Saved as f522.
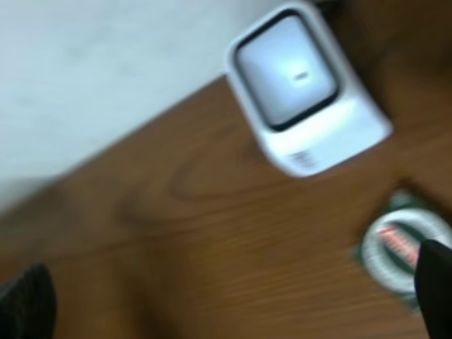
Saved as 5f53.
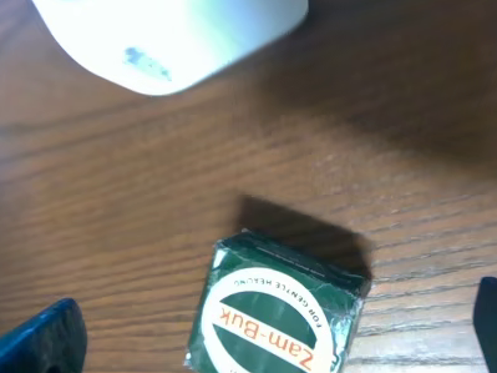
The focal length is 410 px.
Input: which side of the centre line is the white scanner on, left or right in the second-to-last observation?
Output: right
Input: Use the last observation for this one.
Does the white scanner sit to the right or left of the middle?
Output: left
